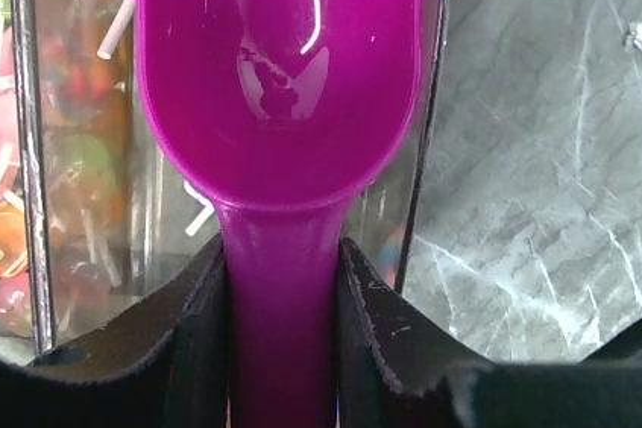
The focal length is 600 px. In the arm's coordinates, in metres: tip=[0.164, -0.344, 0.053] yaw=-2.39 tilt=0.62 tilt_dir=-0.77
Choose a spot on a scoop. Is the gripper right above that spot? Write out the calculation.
Scoop: pixel (280, 28)
Going straight down, the gripper lands at: (290, 247)
Gap right in the picture ≈ -0.003 m
Gap up in the picture ≈ 0.054 m
Picture right, in the arm's axes = (cos(yaw), sin(yaw)) = (cos(-2.39), sin(-2.39)) = (-0.731, -0.683)
Picture up, in the arm's axes = (-sin(yaw), cos(yaw)) = (0.683, -0.731)
Move = gap right * picture right + gap up * picture up = -0.003 * (-0.731, -0.683) + 0.054 * (0.683, -0.731) = (0.039, -0.037) m
New position = tip + move = (0.164, -0.344) + (0.039, -0.037) = (0.203, -0.381) m
Distance to move = sqrt(0.039^2 + (-0.037)^2) = 0.054 m
Lined up (within 0.02 m)? 0.054 >= 0.02, so no
